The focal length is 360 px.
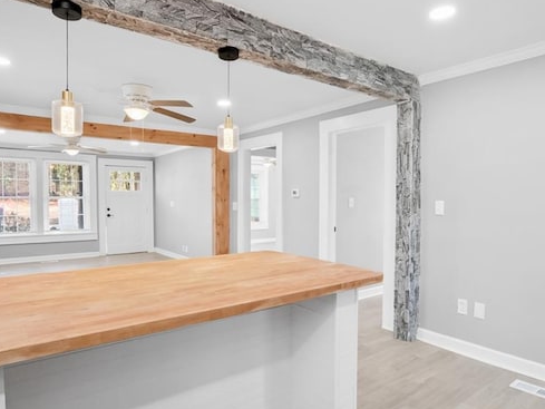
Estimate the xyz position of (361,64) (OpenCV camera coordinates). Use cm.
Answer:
(72, -114, 285)

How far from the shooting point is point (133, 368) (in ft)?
4.72

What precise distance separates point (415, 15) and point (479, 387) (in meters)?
2.52

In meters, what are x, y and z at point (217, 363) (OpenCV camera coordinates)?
(-0.25, 0.74, 1.68)

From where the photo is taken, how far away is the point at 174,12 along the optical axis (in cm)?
192

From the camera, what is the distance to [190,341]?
158 cm

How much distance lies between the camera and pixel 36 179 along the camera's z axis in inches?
290

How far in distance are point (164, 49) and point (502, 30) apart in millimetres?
2411

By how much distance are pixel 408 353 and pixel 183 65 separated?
10.3 ft

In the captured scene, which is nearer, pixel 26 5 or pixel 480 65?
pixel 26 5

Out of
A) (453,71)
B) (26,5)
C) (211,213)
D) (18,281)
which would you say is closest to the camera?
(18,281)

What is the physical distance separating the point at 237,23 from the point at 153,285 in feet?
5.27

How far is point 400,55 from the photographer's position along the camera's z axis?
2802mm

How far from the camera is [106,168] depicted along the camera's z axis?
807cm

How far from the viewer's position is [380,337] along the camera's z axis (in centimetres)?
340

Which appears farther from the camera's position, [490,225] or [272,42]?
[490,225]

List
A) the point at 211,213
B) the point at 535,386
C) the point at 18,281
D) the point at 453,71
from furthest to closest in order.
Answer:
the point at 211,213 > the point at 453,71 > the point at 535,386 > the point at 18,281

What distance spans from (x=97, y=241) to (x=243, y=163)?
4.41 metres

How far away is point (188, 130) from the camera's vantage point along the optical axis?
5.87 m

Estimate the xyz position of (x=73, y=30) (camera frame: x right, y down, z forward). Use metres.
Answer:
(-1.37, -1.20, 2.45)

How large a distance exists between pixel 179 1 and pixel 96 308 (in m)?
1.63

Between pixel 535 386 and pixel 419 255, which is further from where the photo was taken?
pixel 419 255

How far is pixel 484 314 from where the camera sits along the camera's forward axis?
289 centimetres
